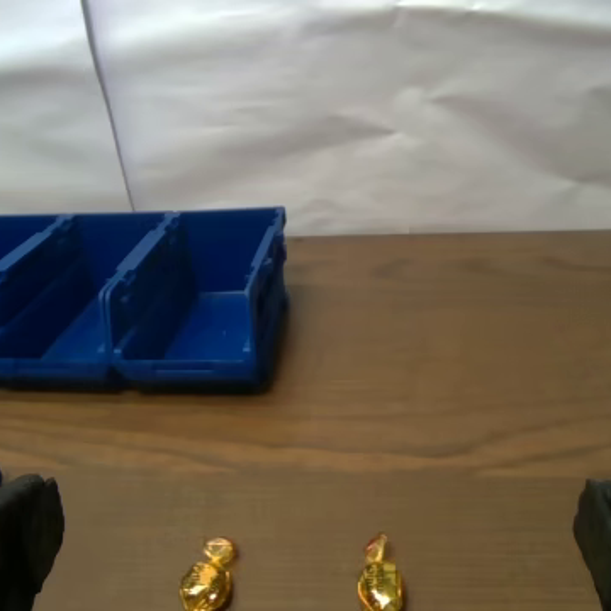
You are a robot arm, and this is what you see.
Tell me the along-axis distance from the gripper's tips to the gold candy located at (204, 582). 9.0 centimeters from the fingertips.
lateral offset of the gold candy located at (204, 582) from the gripper fingers? That's 5.7 centimeters to the left.
